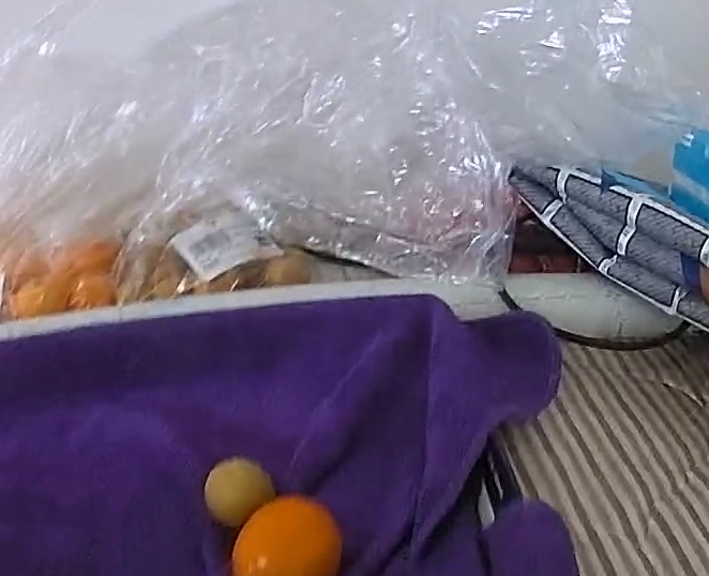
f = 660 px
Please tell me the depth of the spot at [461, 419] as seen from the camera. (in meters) 0.228
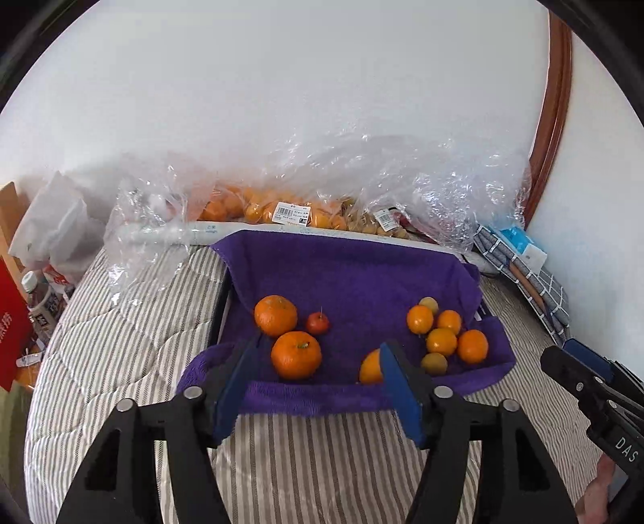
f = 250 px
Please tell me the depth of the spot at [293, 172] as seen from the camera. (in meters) 0.395
